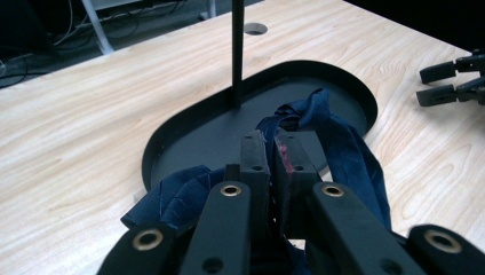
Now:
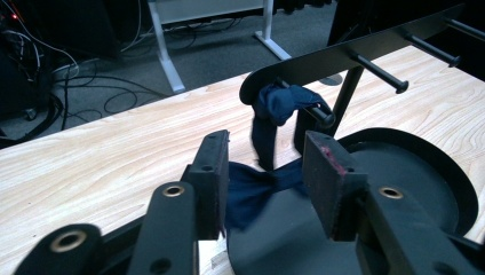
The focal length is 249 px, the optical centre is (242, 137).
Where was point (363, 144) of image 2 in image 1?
[284, 79]
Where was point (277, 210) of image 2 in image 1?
[200, 144]
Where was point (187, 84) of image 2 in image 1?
hidden
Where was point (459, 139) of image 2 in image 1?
[370, 67]
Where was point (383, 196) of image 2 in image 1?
on the gripper
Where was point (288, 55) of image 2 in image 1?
hidden
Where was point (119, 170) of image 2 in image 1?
[32, 132]
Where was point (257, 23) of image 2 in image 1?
[202, 4]
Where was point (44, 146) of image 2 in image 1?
out of view
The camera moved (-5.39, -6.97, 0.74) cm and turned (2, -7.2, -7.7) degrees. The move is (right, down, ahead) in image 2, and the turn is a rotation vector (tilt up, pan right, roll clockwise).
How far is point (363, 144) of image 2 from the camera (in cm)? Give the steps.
Match in image 1: (284, 79)
Lens distortion: small
Without the rotation = (284, 79) rotated by (-2, 7.2, 7.7) degrees = (324, 95)
Parallax in y = 95 - 144 = -49 px
Pixels from centre = 95 - 137 = -42 px
Depth = (focal length * move down - pixels from centre * move ahead) / parallax = (249 * (-6.97) - (-42) * 0.74) / (-49) = (-1735.53 - (-31.08)) / (-49) = -1704.45 / (-49) = 34.8 cm
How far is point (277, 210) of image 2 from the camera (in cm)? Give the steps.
Match in image 1: (200, 144)
Lens distortion: small
Without the rotation = (200, 144) rotated by (-2, 7.2, 7.7) degrees = (230, 149)
Parallax in y = 149 - 210 = -61 px
Pixels from centre = 149 - 137 = 12 px
Depth = (focal length * move down - pixels from centre * move ahead) / parallax = (249 * (-6.97) - 12 * 0.74) / (-61) = (-1735.53 - 8.88) / (-61) = -1744.41 / (-61) = 28.6 cm
